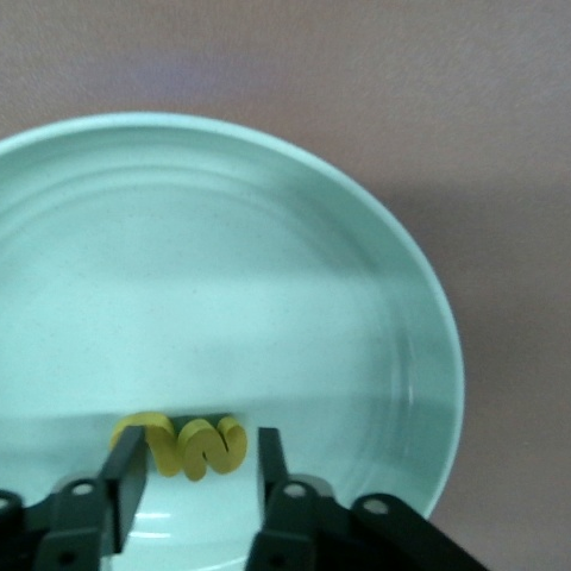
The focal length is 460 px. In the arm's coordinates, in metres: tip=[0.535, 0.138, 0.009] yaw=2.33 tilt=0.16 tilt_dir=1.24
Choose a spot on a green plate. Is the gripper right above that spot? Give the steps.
Green plate: at (146, 273)
Going straight down, the gripper lands at: (203, 455)
Error right in the picture ≈ -0.017 m
Error up in the picture ≈ 0.065 m
Picture right, in the arm's axes = (cos(yaw), sin(yaw)) = (cos(2.33), sin(2.33)) = (-0.688, 0.725)
Picture up, in the arm's axes = (-sin(yaw), cos(yaw)) = (-0.725, -0.688)
Move = error right × picture right + error up × picture up = -0.017 × (-0.688, 0.725) + 0.065 × (-0.725, -0.688) = (-0.035, -0.057) m
New position = tip + move = (0.535, 0.138) + (-0.035, -0.057) = (0.500, 0.081) m
Length of the move = √((-0.035)² + (-0.057)²) = 0.067 m
Lined up (within 0.02 m)? 0.067 ≥ 0.02, so no
